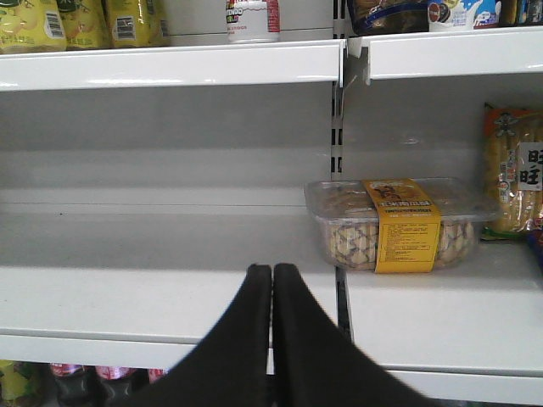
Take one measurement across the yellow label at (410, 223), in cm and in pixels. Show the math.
Actual size ≈ 7.1 cm
Edge pixels: (379, 228), (439, 220)
Size in pixels = √((439 - 379)² + (228 - 220)²) = 61 px
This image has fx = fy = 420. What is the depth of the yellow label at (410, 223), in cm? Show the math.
Distance from the camera = focal length · actual size / size in pixels = 420 · 7.1 / 61 = 48.9 cm
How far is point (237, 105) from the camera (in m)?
0.717
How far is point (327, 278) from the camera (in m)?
0.561
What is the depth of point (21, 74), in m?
0.370
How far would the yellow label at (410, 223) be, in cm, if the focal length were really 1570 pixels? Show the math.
Distance from the camera = focal length · actual size / size in pixels = 1570 · 7.1 / 61 = 182.7 cm
